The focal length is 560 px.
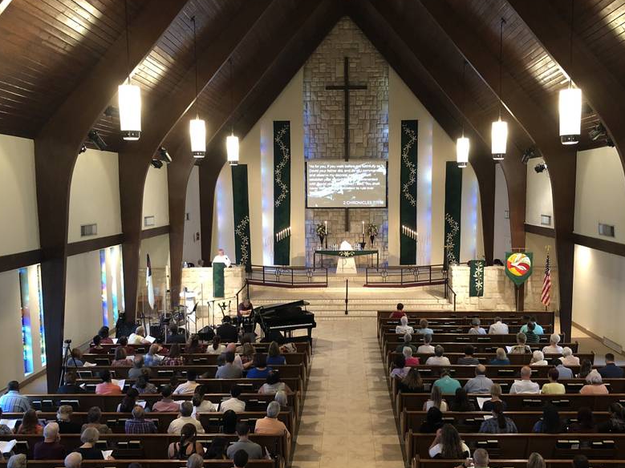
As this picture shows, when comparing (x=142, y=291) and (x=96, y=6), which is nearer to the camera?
(x=96, y=6)

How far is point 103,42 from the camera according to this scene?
29.4 feet

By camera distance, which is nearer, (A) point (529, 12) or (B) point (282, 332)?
(A) point (529, 12)

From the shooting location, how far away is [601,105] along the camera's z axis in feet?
29.7

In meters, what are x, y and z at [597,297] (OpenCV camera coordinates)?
(7.10, 1.59, 13.75)

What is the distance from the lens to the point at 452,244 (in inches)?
791

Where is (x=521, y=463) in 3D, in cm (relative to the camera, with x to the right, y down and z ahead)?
(193, 212, 511)

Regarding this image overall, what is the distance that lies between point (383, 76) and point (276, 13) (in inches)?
284

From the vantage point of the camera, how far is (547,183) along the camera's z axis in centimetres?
1471

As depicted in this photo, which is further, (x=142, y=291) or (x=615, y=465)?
(x=142, y=291)

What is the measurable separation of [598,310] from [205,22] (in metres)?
11.3

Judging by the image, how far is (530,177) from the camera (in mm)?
15908

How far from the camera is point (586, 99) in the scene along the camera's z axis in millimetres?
9048

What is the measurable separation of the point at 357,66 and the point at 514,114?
9.37m

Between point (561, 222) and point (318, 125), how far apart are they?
10229 millimetres

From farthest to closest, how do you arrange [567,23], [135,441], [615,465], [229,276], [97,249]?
[229,276]
[97,249]
[567,23]
[135,441]
[615,465]

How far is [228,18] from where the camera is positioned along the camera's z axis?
11.7 m

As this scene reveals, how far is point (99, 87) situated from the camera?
937 centimetres

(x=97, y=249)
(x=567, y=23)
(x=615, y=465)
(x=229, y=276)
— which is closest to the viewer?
(x=615, y=465)

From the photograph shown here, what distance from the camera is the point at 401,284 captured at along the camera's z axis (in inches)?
672

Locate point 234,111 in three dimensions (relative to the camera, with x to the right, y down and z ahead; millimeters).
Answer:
(-2154, -3400, 15749)

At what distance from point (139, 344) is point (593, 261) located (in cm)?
1100

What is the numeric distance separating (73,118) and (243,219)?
1117 centimetres
